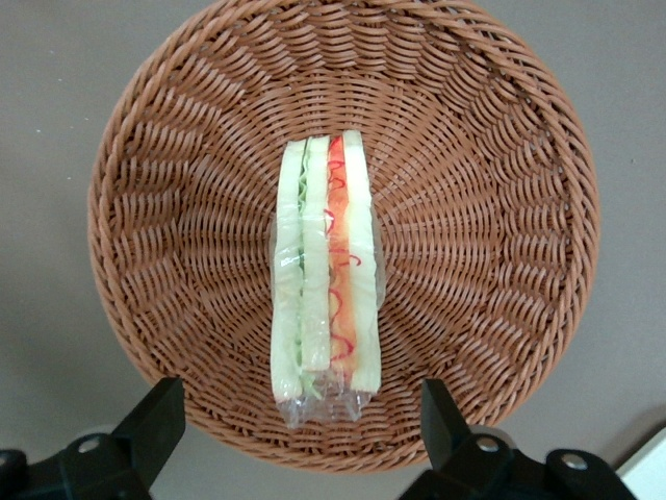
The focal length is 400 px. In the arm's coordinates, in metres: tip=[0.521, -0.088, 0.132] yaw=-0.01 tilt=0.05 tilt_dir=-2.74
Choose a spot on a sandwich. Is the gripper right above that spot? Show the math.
Sandwich: pixel (325, 277)
Spot straight below the gripper: (309, 367)
Offset right in the picture ≈ 0.006 m
Offset up in the picture ≈ 0.036 m
Picture right, in the arm's axes = (cos(yaw), sin(yaw)) = (cos(-0.01), sin(-0.01)) = (1.000, -0.010)
Picture up, in the arm's axes = (-sin(yaw), cos(yaw)) = (0.010, 1.000)
Move = offset right · picture right + offset up · picture up = 0.006 · (1.000, -0.010) + 0.036 · (0.010, 1.000) = (0.006, 0.036) m
Goal = tip + move = (0.521, -0.088) + (0.006, 0.036) = (0.527, -0.052) m
Length of the move = √(0.006² + 0.036²) = 0.036 m
Lined up (within 0.02 m)? 0.036 ≥ 0.02, so no
